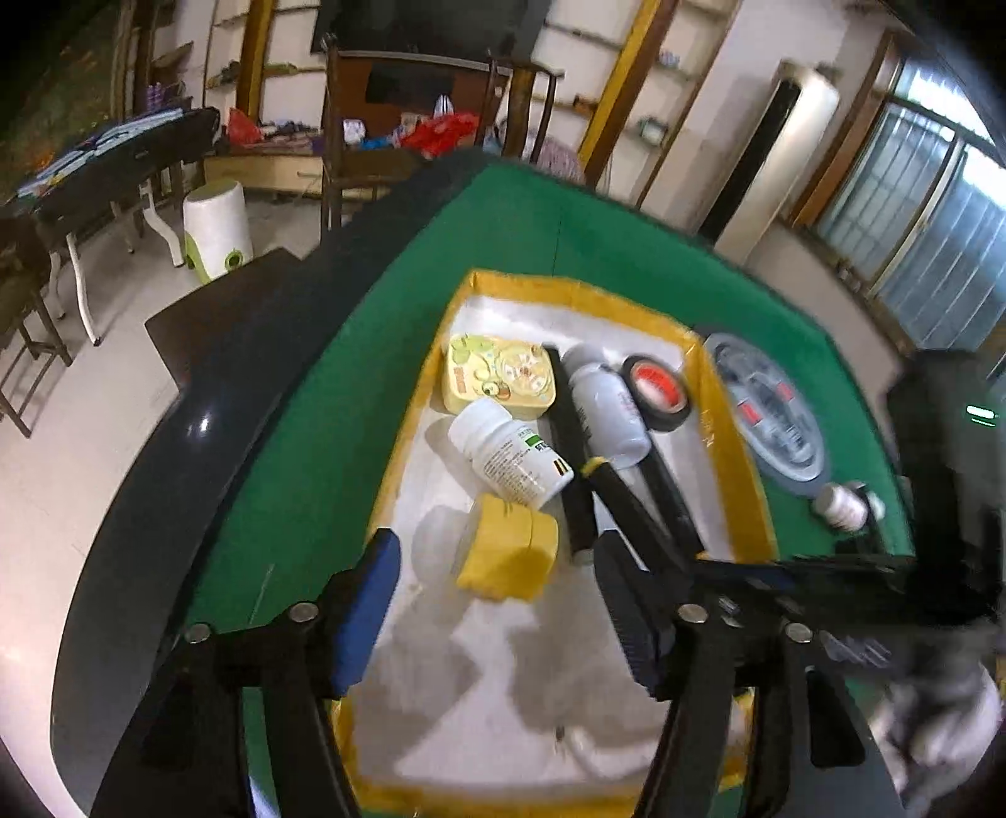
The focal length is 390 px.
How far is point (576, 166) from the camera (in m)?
1.610
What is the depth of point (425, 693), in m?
0.124
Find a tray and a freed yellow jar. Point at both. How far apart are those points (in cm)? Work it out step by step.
Tray: at (735, 453), depth ~ 20.5 cm
Freed yellow jar: at (509, 554), depth ~ 13.5 cm
Difference in the image plane ~ 14.6 cm
Depth difference = 20.5 - 13.5 = 7.0 cm
Total distance = sqrt(difference in the image plane**2 + depth difference**2) = sqrt(14.6**2 + 7.0**2) = 16.2 cm
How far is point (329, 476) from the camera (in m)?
0.169
